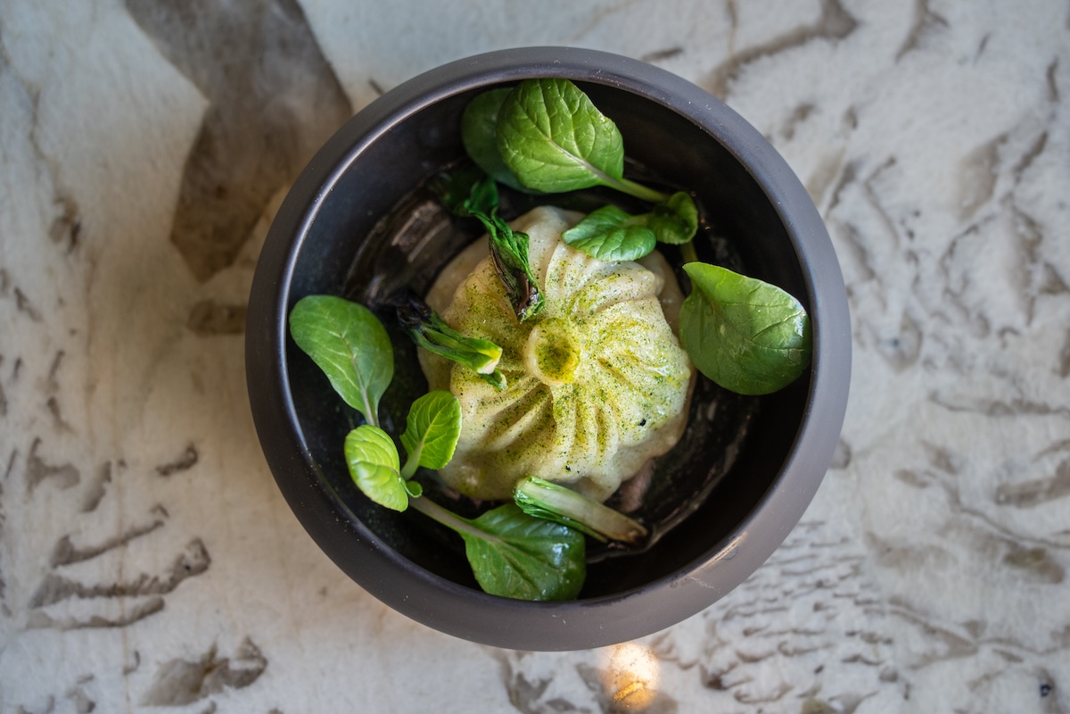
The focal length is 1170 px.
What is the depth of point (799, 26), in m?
0.366
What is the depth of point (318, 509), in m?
0.293
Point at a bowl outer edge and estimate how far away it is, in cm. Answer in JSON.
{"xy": [451, 595], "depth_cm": 28.8}
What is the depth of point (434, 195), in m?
0.356
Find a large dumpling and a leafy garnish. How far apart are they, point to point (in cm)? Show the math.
Large dumpling: at (563, 369), depth: about 31.3 cm
Leafy garnish: at (518, 552), depth: about 32.1 cm
Offset across the image: about 5.2 cm
Depth offset = 32.1 - 31.3 = 0.8 cm
Straight-line distance = sqrt(offset across the image^2 + depth offset^2) = sqrt(5.2^2 + 0.8^2) = 5.3 cm
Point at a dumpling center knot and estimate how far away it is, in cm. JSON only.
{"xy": [553, 352], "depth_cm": 31.8}
